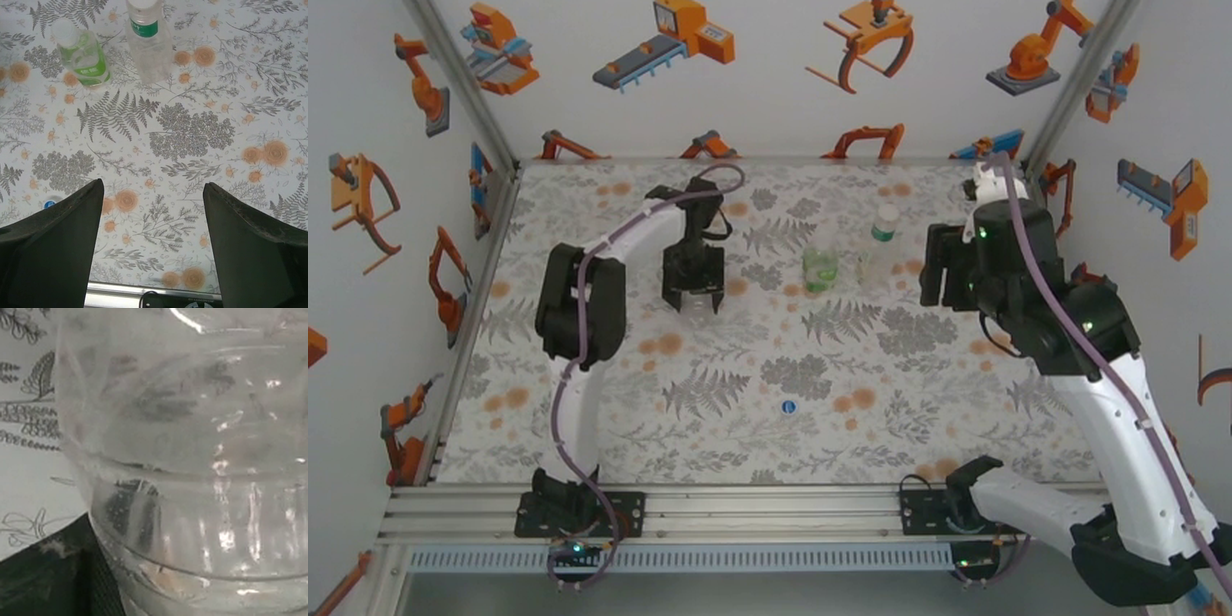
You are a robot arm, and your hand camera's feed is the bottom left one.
Operator: Is the point at [195, 349] nearer the camera than the point at [44, 369], or is it the reverse?
Robot: the point at [195, 349]
Operator: Which is nearer in depth, the point at [34, 338] or the point at [121, 571]?
Robot: the point at [121, 571]
Operator: Give an estimate of the distance between the point at [195, 349] and the point at [56, 482].
Robot: 8.6 cm
Operator: the depth at the point at [56, 482]?
Robot: 17.0 cm
Operator: What is the depth value of the point at [118, 546]?
Robot: 10.5 cm
Operator: Q: distance between the point at [74, 543] and the point at [121, 571]?
Robot: 1.0 cm
Operator: How much distance separates the camera from the point at [74, 543]?
Robot: 10.4 cm
